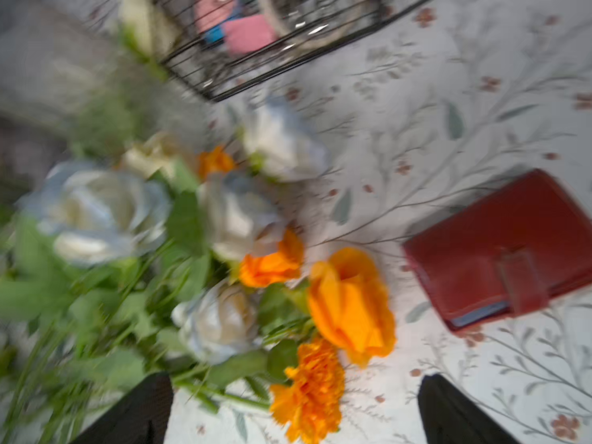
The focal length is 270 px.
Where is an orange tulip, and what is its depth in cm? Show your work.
Location: (347, 298)
Edge pixels: (316, 326), (387, 290)
Size in the image = √((387 − 316)² + (326 − 290)²) = 80 px
Physical size ≈ 5.6 cm
Depth = focal length × physical size ÷ size in the image = 270 × 5.6 ÷ 80 = 18.9 cm
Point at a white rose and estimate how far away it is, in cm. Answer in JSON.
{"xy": [217, 324], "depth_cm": 20.5}
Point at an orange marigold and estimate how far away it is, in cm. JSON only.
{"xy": [305, 404], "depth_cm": 20.0}
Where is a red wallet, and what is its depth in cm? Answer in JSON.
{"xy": [520, 248], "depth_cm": 18.3}
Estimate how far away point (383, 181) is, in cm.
23.7
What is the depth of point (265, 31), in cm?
24.1
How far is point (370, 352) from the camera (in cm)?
18.1
